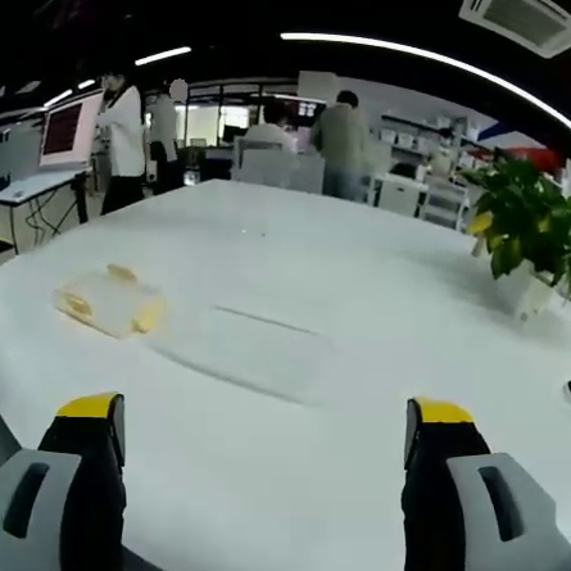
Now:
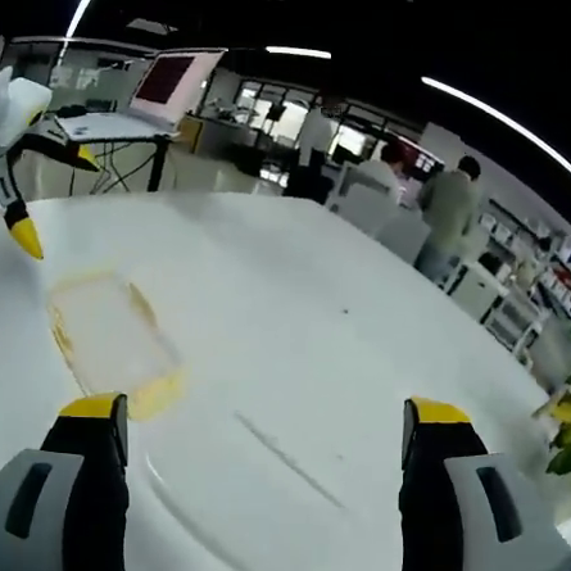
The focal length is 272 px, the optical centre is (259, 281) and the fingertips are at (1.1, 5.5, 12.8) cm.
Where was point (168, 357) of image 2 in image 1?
[153, 294]
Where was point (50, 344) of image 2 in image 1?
[69, 322]
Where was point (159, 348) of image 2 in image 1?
[145, 294]
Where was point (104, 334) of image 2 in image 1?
[105, 300]
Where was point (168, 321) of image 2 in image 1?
[144, 278]
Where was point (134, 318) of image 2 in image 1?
[120, 285]
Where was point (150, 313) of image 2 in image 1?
[131, 276]
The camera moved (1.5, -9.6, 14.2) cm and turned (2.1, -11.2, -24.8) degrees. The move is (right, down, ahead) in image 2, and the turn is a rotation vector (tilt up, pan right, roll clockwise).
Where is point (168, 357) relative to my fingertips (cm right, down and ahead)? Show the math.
Match in image 1: (153, 294)
Lens distortion: too large to triangulate
Estimated depth ~ 26.4 cm
Right of the camera ~ -9.5 cm
Down from the camera ~ 7.9 cm
From the fingertips = (right, down, depth) - fingertips = (-9.5, 7.9, 26.4) - (1.1, 5.5, 12.8) = (-10.6, 2.4, 13.6) cm
Would closing now pinch that exact spot? no
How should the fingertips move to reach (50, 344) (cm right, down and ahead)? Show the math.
Match in image 1: (69, 322)
Lens distortion: too large to triangulate
Estimated depth ~ 21.1 cm
Right of the camera ~ -21.3 cm
Down from the camera ~ 6.4 cm
From the fingertips = (right, down, depth) - fingertips = (-21.3, 6.4, 21.1) - (1.1, 5.5, 12.8) = (-22.4, 0.9, 8.3) cm
Would closing now pinch that exact spot? no
